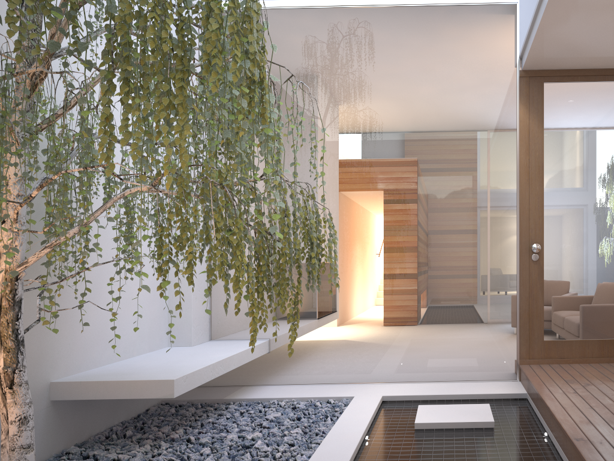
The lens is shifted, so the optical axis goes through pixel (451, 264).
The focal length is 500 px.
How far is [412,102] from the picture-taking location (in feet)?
13.9

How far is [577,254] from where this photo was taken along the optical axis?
4231mm

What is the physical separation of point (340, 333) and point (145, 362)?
1.43 metres

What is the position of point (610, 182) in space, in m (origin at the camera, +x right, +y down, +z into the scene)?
(1.34, -0.69, 4.23)

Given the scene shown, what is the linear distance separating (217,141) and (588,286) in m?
3.13

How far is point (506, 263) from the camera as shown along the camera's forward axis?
13.9 feet

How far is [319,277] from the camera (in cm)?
231

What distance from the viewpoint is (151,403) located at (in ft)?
12.2

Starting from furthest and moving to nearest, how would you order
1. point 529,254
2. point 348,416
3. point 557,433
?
1. point 529,254
2. point 348,416
3. point 557,433

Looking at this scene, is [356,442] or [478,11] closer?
[356,442]

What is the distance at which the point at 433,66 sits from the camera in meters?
4.23

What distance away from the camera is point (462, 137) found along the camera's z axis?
4225mm

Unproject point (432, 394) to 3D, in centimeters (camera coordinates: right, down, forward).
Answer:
(-11, 99, 386)

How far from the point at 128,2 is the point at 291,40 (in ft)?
10.4

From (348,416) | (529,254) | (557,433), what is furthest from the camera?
(529,254)

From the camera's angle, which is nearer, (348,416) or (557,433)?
(557,433)

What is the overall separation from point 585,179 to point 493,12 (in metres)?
1.61

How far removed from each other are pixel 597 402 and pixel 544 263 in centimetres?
146

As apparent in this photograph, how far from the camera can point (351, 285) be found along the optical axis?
4228 millimetres

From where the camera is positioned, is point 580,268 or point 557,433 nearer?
point 557,433

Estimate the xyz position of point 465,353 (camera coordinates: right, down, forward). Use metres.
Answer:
(0.15, 0.75, 4.22)

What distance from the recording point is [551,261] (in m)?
4.23

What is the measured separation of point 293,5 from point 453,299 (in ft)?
9.25
